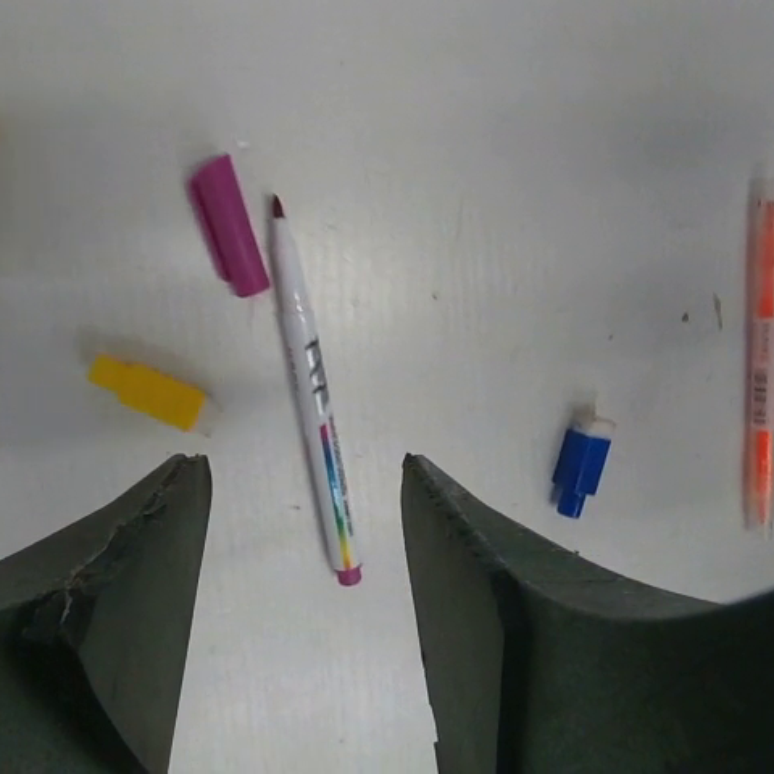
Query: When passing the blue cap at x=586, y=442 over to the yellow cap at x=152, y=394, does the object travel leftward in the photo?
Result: yes
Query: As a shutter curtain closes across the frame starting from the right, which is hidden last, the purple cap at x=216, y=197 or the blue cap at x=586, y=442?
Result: the purple cap
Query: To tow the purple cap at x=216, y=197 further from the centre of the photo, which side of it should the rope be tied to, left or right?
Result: left
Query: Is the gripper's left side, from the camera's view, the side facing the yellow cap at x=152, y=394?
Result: yes
